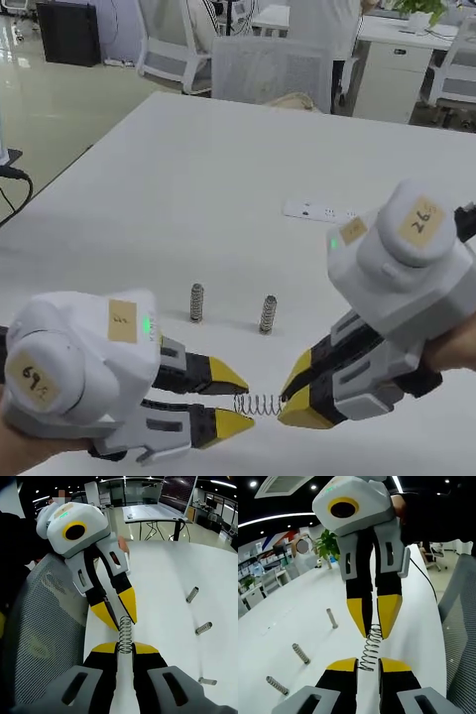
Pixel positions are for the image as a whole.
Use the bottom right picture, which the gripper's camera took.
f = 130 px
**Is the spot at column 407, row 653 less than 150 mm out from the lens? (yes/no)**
No

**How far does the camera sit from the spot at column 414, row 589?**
~42 cm

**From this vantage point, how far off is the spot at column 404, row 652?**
~21 cm

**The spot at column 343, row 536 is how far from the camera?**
~15 cm

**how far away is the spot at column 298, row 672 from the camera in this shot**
~21 cm

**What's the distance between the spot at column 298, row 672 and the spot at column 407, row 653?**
~23 cm

